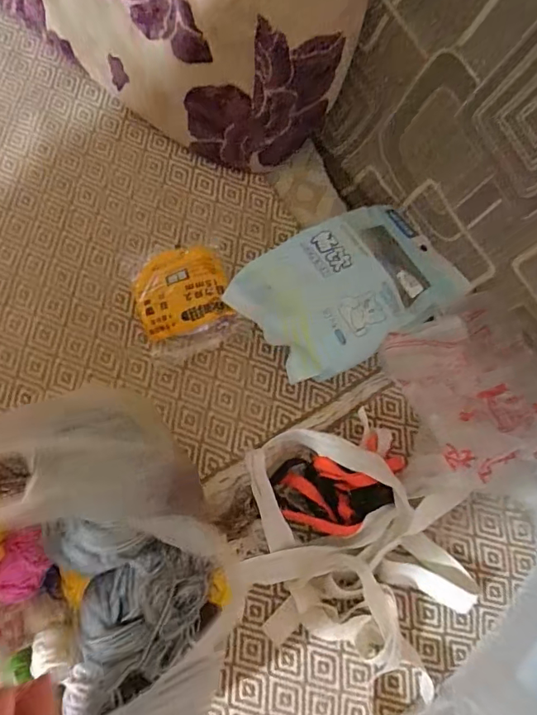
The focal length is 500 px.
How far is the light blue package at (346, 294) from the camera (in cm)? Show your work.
Edges: (265, 340), (424, 237)
True size ≈ 21.4 cm
Size in pixels = √((424 - 265)² + (340 - 237)²) = 189 px
Depth = focal length · true size / size in pixels = 500 · 21.4 / 189 = 56.6 cm
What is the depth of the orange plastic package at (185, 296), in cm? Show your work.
Edges: (167, 250), (197, 353)
True size ≈ 12.4 cm
Size in pixels = √((197 - 167)² + (353 - 250)²) = 107 px
Depth = focal length · true size / size in pixels = 500 · 12.4 / 107 = 57.9 cm
